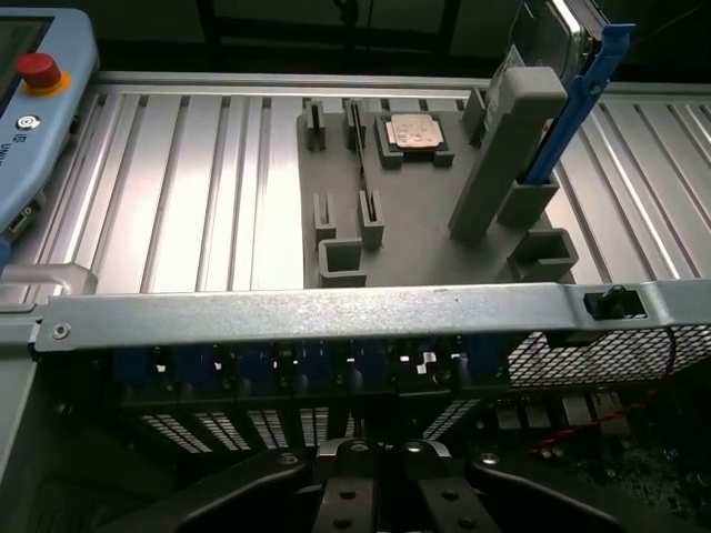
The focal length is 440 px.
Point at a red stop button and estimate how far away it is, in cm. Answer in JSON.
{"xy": [38, 69], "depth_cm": 32.3}
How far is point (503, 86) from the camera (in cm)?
26.2
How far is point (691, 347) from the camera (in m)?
0.20
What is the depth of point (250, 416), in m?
0.18
